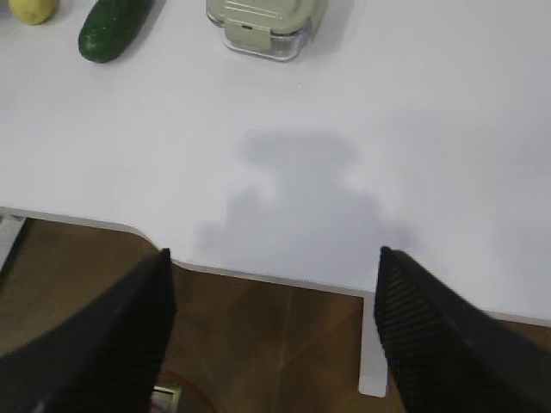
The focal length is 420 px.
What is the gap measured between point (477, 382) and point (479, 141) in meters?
0.36

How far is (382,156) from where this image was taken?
38.0 centimetres

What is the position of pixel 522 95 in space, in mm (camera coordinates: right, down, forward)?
(238, -93, 414)

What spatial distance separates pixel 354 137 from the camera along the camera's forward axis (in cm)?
39.0

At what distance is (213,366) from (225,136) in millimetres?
785

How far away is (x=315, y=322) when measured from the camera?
3.473 feet

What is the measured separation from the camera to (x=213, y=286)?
110.3cm

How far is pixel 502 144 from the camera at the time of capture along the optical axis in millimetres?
386

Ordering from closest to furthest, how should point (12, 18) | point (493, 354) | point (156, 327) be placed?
point (493, 354) → point (156, 327) → point (12, 18)

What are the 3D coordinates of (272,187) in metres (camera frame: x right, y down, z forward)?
(-0.004, -0.003, 0.365)

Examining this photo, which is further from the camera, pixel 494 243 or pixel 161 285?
pixel 494 243

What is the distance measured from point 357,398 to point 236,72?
83.7 cm

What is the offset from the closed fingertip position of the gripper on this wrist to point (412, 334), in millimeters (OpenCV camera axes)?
(32, 7, -26)

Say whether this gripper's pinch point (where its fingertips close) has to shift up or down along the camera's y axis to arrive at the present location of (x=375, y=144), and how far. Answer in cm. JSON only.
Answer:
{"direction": "up", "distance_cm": 6.8}

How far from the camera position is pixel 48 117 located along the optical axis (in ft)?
1.32

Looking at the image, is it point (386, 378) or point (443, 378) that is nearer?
point (443, 378)

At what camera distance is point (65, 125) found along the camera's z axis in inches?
15.69

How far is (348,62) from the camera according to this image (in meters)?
0.44

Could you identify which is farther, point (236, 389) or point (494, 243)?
point (236, 389)

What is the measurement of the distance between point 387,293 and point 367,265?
22.6 cm

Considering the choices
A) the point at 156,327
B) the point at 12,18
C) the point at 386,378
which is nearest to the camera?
the point at 156,327

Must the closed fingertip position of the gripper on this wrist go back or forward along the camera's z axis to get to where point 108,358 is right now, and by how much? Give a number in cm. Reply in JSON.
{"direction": "back", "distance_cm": 4.3}

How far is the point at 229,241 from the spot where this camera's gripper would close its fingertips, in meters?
0.22

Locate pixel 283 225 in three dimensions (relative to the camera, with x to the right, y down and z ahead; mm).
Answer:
(5, 29, 347)

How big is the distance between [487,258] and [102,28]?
40.4cm

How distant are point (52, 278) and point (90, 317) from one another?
1.21 metres

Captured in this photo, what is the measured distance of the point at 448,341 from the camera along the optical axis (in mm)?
78
